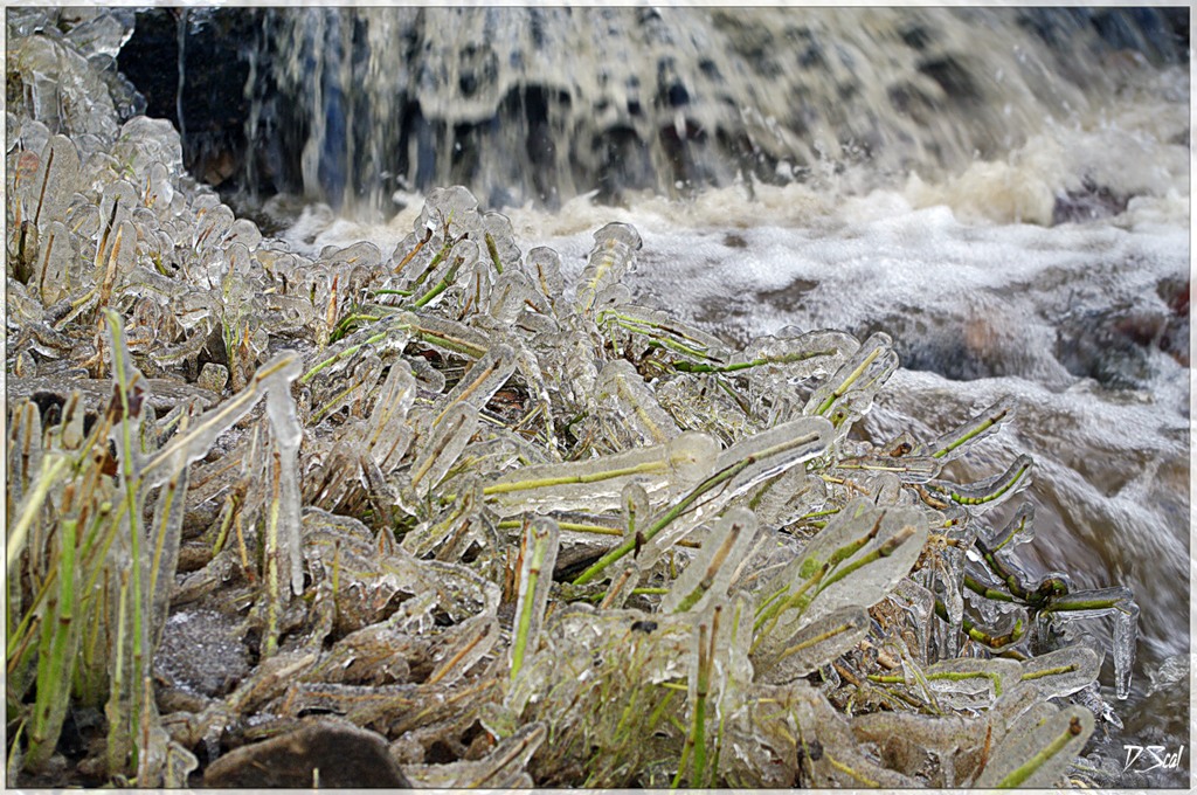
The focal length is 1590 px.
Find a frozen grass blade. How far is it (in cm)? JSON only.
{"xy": [533, 588], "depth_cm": 76.9}
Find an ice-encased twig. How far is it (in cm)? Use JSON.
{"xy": [725, 485], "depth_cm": 81.7}
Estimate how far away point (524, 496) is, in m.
0.88
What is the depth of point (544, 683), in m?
0.77
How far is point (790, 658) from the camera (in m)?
0.82
